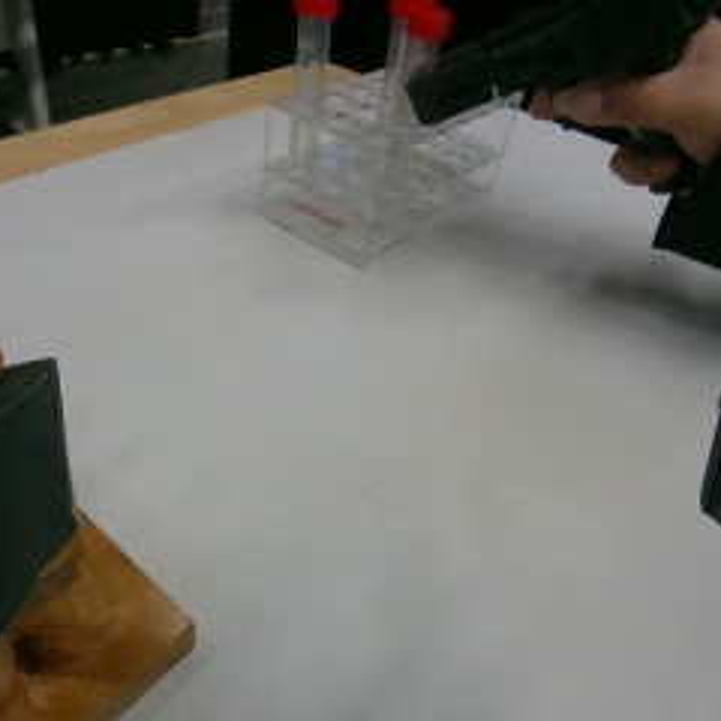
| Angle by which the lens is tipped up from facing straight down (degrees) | 50 |
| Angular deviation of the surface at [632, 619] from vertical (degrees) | 90 |
